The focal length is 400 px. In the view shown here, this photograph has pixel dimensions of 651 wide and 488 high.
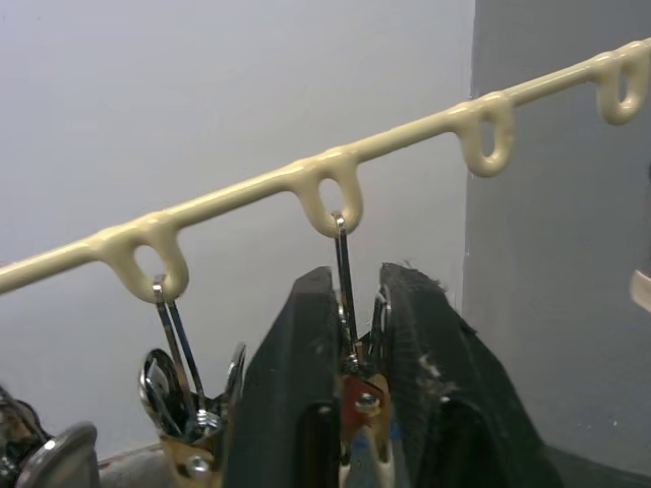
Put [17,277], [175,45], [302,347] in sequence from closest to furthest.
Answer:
1. [302,347]
2. [17,277]
3. [175,45]

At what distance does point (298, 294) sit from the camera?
8.6 centimetres

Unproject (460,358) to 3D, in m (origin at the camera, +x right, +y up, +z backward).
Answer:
(0.023, -0.019, -0.066)

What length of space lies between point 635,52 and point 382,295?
103mm

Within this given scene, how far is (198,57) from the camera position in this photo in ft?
2.27

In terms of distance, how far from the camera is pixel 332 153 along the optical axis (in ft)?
0.34

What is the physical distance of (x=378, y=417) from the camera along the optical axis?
98 mm

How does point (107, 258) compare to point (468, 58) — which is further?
point (468, 58)

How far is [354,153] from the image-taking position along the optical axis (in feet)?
0.35

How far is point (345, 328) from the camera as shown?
7.9 centimetres

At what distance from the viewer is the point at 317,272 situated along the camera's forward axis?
0.10 metres

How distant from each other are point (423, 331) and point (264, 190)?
0.05 metres

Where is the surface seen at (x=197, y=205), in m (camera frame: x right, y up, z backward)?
(-0.032, 0.010, -0.102)

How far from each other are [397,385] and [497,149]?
8.0cm

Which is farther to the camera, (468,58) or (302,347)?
(468,58)

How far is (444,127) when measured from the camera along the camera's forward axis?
107mm

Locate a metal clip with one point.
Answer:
(351, 347)
